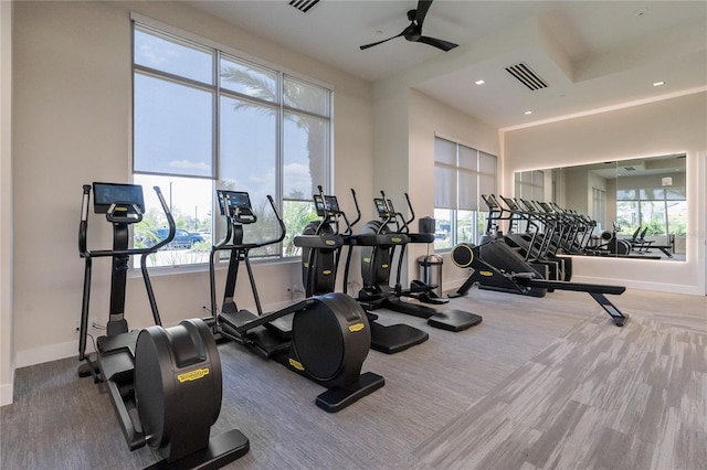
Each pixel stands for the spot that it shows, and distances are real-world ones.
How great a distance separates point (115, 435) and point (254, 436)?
85 centimetres

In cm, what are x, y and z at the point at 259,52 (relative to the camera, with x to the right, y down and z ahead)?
(-132, -256, 474)

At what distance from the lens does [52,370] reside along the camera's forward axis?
117 inches

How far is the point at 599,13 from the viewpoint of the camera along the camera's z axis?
4461 millimetres

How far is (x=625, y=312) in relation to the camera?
4828 millimetres

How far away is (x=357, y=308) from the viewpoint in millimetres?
2535

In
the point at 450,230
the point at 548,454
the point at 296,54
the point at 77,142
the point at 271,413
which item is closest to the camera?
the point at 548,454

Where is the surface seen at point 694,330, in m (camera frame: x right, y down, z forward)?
(4.05, 1.14, 4.02)

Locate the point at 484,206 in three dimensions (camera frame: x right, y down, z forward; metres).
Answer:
(3.11, -0.67, 8.04)

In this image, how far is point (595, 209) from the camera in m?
7.19

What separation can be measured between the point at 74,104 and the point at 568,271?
8609 millimetres

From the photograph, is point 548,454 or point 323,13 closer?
point 548,454

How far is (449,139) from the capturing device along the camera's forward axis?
680 cm

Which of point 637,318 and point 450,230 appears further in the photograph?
point 450,230

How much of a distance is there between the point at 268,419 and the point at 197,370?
803 millimetres

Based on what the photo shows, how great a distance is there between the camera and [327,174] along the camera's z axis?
18.5ft

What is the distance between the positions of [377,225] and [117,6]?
3.96 meters

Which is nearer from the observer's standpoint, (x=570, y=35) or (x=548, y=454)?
(x=548, y=454)

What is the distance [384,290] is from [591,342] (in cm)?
244

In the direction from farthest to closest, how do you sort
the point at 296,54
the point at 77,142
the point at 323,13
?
the point at 296,54 → the point at 323,13 → the point at 77,142

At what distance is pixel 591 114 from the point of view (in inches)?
282

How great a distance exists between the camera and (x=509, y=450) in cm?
190

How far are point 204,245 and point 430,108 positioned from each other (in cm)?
462
